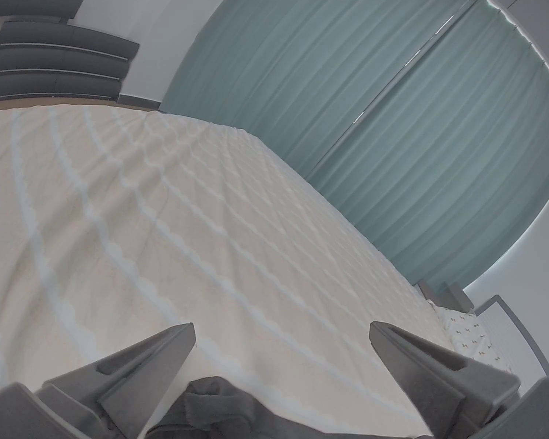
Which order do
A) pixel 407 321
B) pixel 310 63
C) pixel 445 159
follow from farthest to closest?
pixel 310 63 > pixel 445 159 > pixel 407 321

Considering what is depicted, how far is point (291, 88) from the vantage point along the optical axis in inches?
50.27

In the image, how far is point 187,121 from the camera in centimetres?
57.3

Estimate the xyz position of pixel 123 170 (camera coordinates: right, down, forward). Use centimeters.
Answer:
(-23.6, -8.0, 25.0)

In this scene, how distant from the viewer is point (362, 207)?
133.4 centimetres

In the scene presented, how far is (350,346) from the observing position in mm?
280

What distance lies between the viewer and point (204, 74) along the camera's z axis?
4.787 ft

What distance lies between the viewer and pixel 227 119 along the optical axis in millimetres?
1515

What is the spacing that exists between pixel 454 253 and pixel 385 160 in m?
0.96

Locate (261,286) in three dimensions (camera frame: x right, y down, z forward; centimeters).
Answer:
(-1.9, 9.9, 26.9)

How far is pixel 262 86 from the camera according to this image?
134.1 centimetres

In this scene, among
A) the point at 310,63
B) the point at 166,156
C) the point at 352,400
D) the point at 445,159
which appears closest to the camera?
the point at 352,400

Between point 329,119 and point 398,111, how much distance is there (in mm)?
491

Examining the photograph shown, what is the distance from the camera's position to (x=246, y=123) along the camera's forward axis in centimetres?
147.1

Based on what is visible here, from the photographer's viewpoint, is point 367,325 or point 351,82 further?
point 351,82

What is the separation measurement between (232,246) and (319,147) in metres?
1.24

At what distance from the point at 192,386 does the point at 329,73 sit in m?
1.64

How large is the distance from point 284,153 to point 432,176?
1.10 metres

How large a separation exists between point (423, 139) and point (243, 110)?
1.36m

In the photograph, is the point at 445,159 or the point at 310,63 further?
the point at 310,63

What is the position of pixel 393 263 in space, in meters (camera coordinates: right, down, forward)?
(0.959, 0.339, 1.351)

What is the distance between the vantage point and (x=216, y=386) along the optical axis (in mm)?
126
